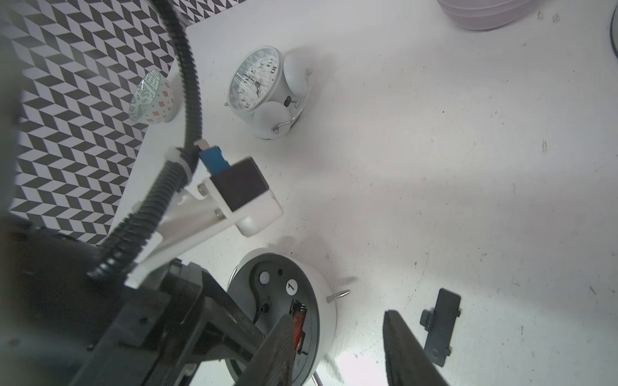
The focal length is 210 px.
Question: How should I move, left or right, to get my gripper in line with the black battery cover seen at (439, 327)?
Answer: That's right.

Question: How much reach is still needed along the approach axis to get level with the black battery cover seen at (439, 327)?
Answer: 5.5 cm or so.

